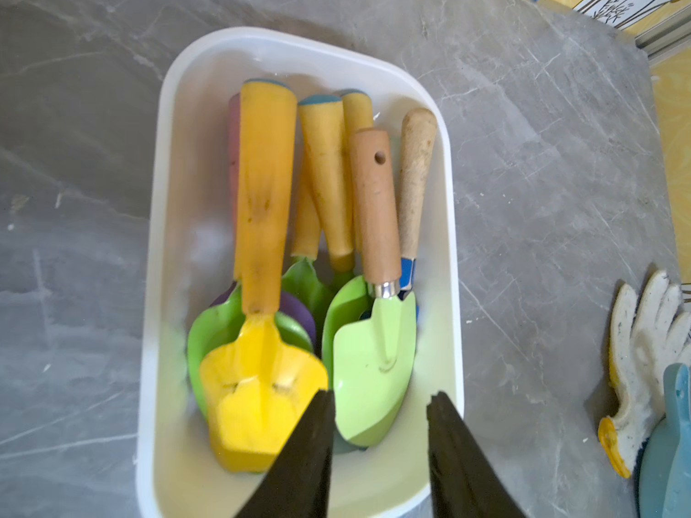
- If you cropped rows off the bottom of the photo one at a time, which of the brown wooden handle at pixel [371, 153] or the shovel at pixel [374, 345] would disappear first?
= the shovel
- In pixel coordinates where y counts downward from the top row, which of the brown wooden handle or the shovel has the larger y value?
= the shovel
